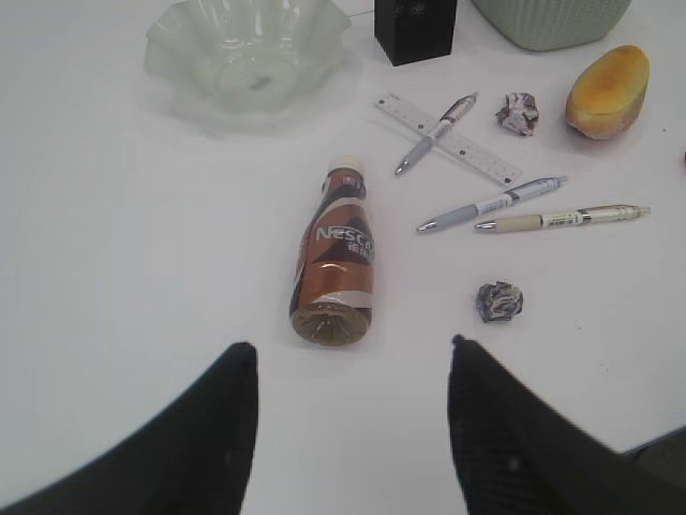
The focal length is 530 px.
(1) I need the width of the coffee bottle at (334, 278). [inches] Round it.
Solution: 2 inches
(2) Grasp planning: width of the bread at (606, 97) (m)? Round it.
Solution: 0.06 meters
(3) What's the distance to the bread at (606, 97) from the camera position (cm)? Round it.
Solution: 47 centimeters
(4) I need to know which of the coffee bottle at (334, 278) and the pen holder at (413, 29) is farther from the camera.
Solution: The pen holder
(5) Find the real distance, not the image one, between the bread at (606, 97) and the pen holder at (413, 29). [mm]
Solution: 218 millimeters
